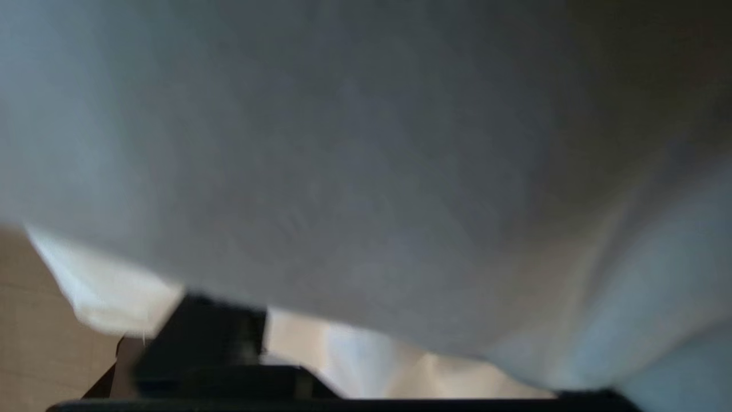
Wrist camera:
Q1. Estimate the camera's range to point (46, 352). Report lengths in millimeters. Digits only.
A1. 838

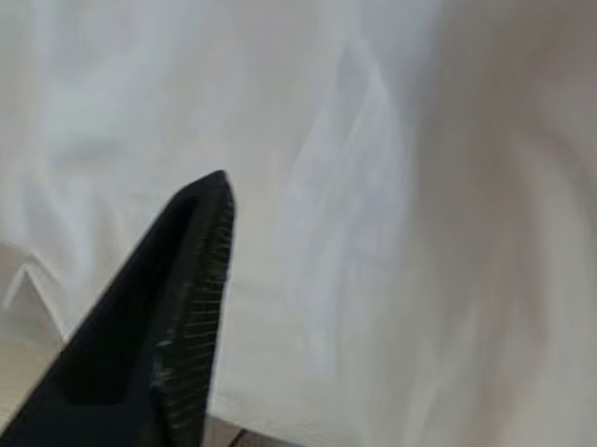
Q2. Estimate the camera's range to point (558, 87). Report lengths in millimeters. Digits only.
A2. 176

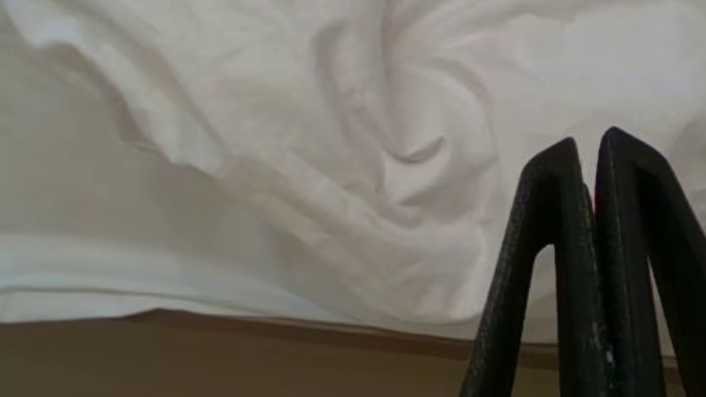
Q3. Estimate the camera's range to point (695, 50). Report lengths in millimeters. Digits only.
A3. 357

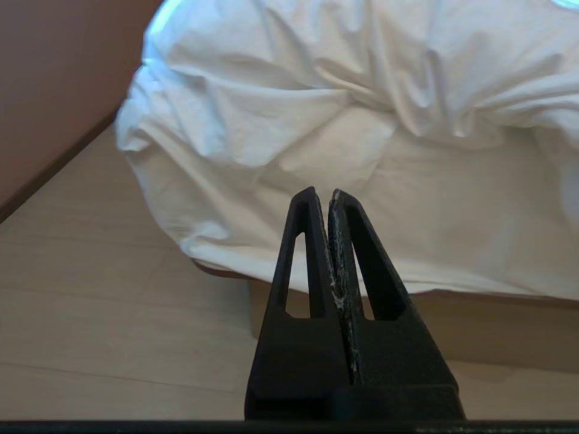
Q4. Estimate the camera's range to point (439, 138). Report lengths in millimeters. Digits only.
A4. 469

